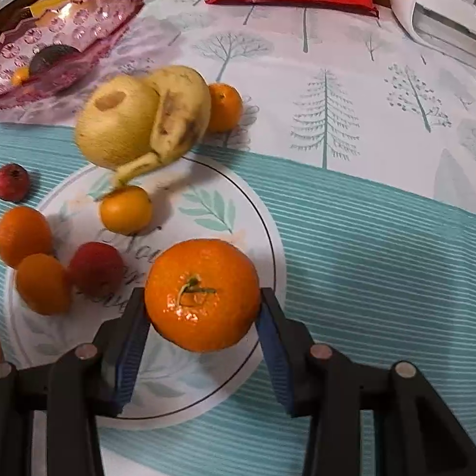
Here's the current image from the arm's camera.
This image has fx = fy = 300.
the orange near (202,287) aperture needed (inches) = 1.6
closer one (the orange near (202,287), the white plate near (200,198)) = orange
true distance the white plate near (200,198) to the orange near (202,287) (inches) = 4.6
